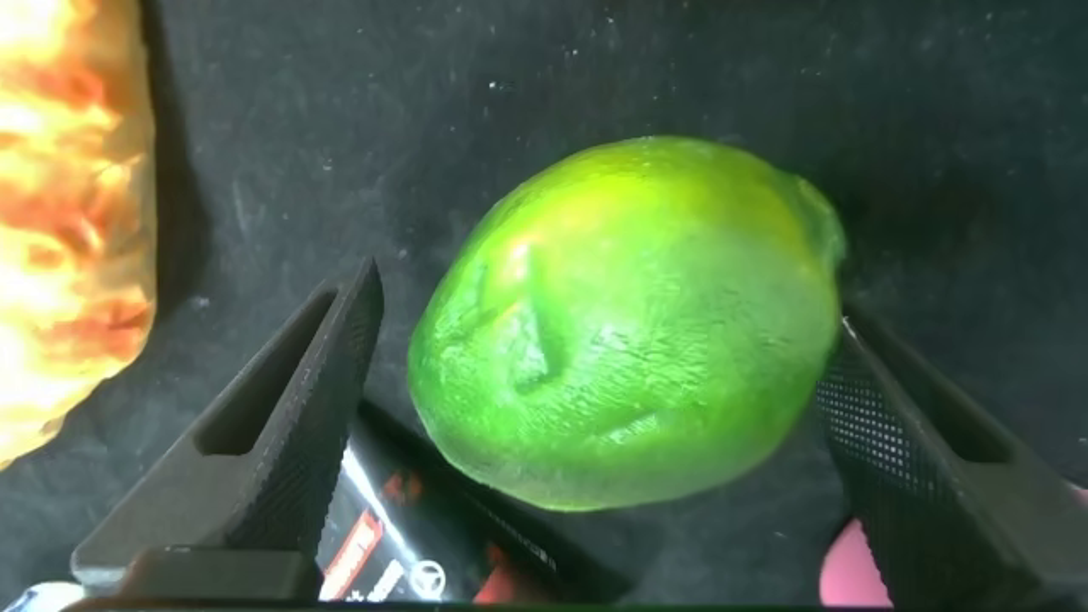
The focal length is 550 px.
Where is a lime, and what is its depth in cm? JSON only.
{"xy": [629, 323], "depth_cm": 7.5}
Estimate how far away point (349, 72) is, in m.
0.118
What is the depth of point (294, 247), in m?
0.138
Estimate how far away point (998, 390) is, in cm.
13.7
